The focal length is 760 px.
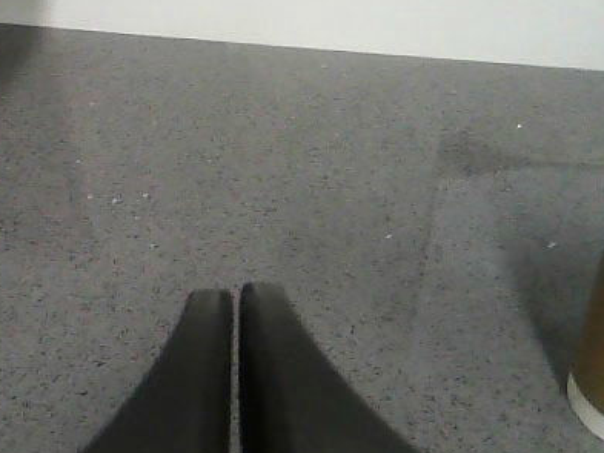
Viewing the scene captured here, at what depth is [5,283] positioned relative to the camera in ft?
1.428

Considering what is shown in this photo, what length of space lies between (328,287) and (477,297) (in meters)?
0.090

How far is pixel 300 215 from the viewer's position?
518mm

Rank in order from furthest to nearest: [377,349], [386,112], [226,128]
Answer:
[386,112], [226,128], [377,349]

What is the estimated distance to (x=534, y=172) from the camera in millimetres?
594

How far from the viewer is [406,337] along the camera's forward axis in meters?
0.445

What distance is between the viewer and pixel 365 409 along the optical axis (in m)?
0.085

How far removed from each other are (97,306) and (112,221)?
2.99 inches

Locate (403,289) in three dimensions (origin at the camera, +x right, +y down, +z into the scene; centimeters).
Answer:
(6.1, 3.8, 47.5)

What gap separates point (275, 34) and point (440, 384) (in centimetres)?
40.8

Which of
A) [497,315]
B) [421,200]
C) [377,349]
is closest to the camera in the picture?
[377,349]

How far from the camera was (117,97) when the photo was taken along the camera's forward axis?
61.1 centimetres

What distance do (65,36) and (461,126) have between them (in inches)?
14.60

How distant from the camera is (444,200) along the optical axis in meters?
0.554

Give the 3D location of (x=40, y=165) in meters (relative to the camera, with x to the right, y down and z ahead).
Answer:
(-0.187, -0.043, 0.526)

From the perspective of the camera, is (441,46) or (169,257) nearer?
(169,257)

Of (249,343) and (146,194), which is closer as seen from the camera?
(249,343)

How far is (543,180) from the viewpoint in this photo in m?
0.588

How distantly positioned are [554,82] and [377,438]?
69.5 centimetres

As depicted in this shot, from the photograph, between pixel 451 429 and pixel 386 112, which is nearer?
pixel 451 429

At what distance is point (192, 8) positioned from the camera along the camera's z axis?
0.694 meters

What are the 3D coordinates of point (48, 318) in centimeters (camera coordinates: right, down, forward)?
(-14.1, 5.2, 41.9)

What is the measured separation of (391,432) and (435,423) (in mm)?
335
